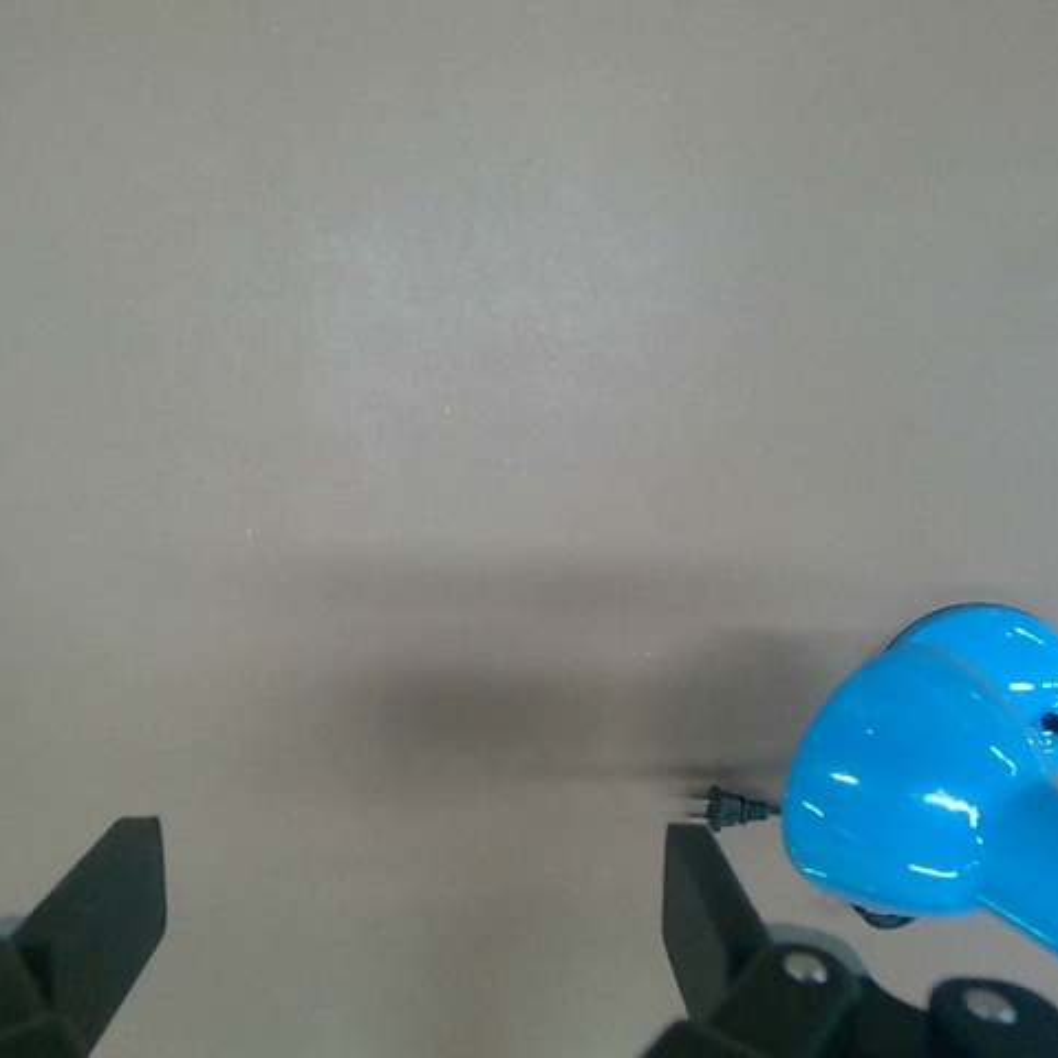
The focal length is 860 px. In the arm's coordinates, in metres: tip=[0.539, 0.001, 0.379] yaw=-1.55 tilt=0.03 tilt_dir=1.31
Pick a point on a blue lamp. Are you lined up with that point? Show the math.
Blue lamp: at (926, 805)
Going straight down, the gripper lands at: (473, 561)
Gap right in the picture ≈ 0.173 m
Gap up in the picture ≈ -0.061 m
Picture right, in the arm's axes = (cos(yaw), sin(yaw)) = (cos(-1.55), sin(-1.55)) = (0.021, -1.000)
Picture up, in the arm's axes = (-sin(yaw), cos(yaw)) = (1.000, 0.021)
Move = gap right × picture right + gap up × picture up = 0.173 × (0.021, -1.000) + (-0.061) × (1.000, 0.021) = (-0.057, -0.174) m
New position = tip + move = (0.539, 0.001) + (-0.057, -0.174) = (0.482, -0.173) m
Distance to move = √((-0.057)² + (-0.174)²) = 0.183 m
Lined up (within 0.02 m)? 0.183 ≥ 0.02, so no
